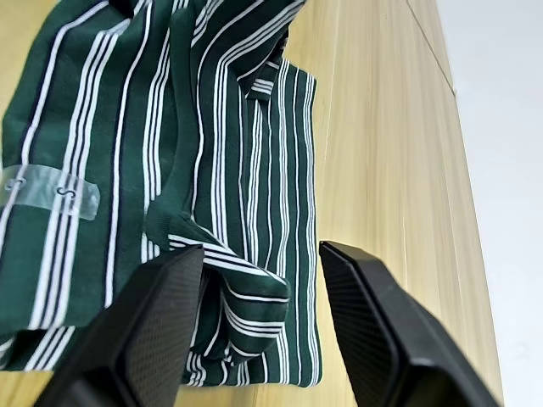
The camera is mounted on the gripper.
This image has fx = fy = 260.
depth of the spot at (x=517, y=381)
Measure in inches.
18.0 inches
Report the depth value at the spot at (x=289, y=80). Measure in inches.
9.8 inches
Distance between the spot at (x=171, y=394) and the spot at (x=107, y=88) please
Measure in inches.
5.9 inches
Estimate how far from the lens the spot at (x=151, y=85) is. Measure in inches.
6.1 inches
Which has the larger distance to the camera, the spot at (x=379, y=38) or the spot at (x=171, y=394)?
the spot at (x=379, y=38)
